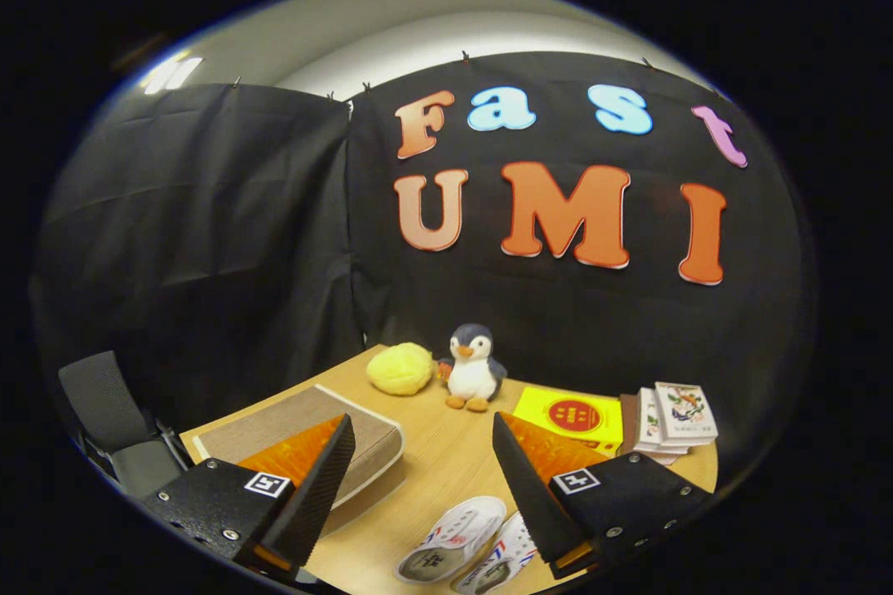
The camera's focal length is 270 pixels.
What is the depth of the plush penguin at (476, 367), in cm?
64.6
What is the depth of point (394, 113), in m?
0.860
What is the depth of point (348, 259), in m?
1.126
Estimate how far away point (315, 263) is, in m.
1.050
